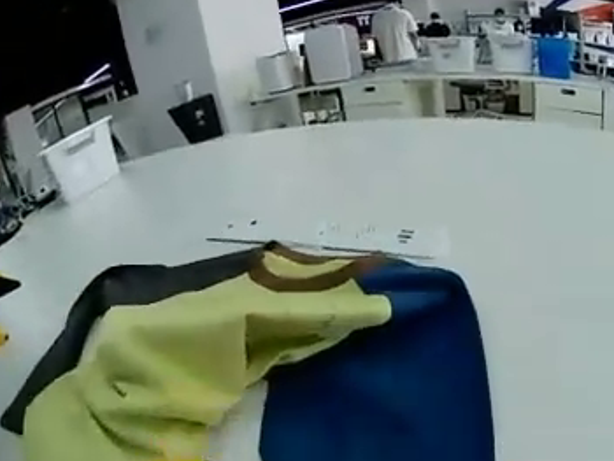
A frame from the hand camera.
[request] does the camera sit more than 0.09 m from the blue panel at (388, 442)
Format: JSON
[reply] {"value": true}
[request] Please identify which of the spot at (432, 256) and the spot at (249, 60) is nearest the camera. Format: JSON
[reply] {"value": "spot at (432, 256)"}
[request] Depth to the spot at (590, 34), please. I need it in meters. Format: JSON
[reply] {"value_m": 3.58}
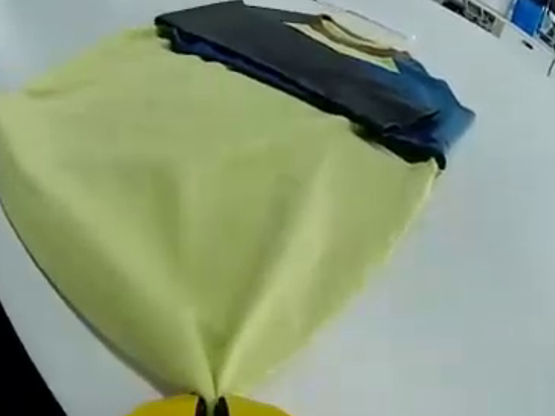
[request] does the camera sit more than 0.078 m from the pale yellow garment at (196, 188)
Format: JSON
[reply] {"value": true}
[request] Please identify which of the spot at (438, 224) and the spot at (349, 250) is nearest the camera. Format: JSON
[reply] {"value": "spot at (349, 250)"}
[request] Depth to the spot at (220, 214), please. I need it in meters. Format: JSON
[reply] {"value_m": 0.16}
